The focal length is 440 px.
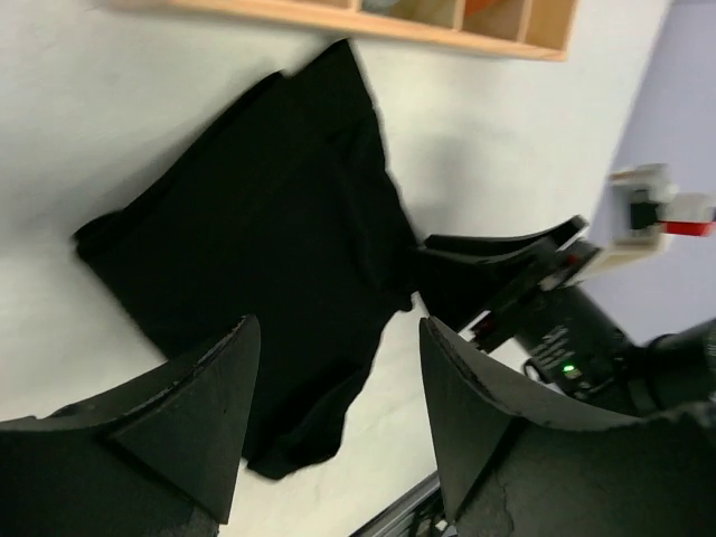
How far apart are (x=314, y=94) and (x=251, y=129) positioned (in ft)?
0.146

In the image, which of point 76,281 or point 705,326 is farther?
point 705,326

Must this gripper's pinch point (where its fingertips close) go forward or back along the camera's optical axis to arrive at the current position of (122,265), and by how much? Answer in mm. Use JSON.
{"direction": "forward", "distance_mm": 31}

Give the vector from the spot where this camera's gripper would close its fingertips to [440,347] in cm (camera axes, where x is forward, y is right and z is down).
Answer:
(-3.7, 2.7, 0.2)

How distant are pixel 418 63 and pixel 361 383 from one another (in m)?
0.234

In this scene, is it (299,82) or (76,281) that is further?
(299,82)

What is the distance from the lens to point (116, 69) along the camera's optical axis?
0.171m

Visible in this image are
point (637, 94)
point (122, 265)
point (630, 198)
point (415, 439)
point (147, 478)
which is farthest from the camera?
point (637, 94)

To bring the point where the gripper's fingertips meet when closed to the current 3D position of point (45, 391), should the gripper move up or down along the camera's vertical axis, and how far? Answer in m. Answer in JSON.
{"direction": "down", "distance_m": 0.035}

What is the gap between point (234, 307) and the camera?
0.772 feet

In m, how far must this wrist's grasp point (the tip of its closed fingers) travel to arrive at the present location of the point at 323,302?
0.139

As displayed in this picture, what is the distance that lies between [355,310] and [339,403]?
7.1 cm

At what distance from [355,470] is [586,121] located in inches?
19.65

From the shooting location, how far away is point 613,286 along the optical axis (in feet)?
2.545

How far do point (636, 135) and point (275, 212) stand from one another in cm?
73.3

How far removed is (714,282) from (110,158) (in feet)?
2.711

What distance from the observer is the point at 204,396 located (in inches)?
3.72

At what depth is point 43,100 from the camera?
0.158 meters

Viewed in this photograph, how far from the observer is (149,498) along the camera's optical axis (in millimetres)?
70

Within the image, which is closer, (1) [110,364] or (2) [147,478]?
(2) [147,478]

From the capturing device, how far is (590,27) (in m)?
0.465

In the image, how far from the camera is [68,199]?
0.574ft

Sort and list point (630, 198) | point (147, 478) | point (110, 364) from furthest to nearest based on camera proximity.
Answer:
point (630, 198)
point (110, 364)
point (147, 478)

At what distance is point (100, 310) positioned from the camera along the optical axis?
0.652 ft

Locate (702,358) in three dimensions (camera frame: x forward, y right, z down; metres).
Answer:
(0.210, 0.168, 0.041)

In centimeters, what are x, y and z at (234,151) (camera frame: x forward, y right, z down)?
(20.4, -5.6, -5.7)

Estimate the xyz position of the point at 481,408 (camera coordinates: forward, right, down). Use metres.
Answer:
(0.076, 0.022, 0.023)
